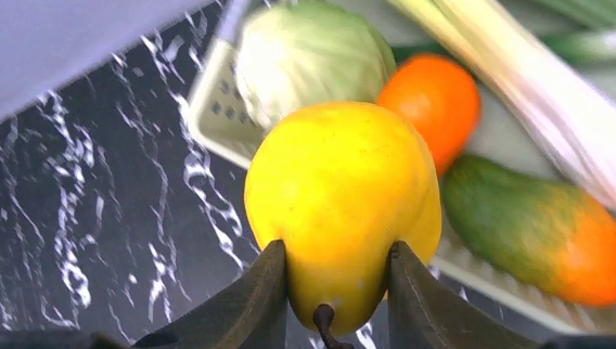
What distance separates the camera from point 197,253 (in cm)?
39.6

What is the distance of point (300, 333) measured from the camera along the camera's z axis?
1.174 ft

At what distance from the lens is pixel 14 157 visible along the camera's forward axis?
1.566 ft

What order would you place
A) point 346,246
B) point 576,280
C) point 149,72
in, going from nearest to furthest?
point 346,246 < point 576,280 < point 149,72

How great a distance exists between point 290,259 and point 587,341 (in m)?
0.105

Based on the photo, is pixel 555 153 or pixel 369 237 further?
pixel 555 153

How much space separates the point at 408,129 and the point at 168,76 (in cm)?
30.9

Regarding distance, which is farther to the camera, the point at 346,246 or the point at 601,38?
the point at 601,38

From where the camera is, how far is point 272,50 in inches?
10.38

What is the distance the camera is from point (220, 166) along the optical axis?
0.393 m

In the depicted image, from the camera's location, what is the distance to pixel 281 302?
0.115m

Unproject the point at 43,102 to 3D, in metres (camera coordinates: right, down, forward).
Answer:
(-0.250, -0.068, 0.468)

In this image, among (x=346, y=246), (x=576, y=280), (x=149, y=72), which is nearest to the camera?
(x=346, y=246)

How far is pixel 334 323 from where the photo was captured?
13.0 cm

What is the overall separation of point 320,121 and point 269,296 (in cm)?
6.7

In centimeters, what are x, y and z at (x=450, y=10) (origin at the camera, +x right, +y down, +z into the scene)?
(7.8, -9.0, 25.4)

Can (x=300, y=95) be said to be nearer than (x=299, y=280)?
No

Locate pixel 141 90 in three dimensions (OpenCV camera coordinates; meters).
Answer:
(-0.145, -0.073, 0.427)

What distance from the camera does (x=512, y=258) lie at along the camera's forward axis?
0.840 ft

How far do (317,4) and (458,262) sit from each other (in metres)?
0.169

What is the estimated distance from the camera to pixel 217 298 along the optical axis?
9.7cm

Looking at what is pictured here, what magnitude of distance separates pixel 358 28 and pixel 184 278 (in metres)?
0.250

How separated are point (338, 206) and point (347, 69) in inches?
5.70
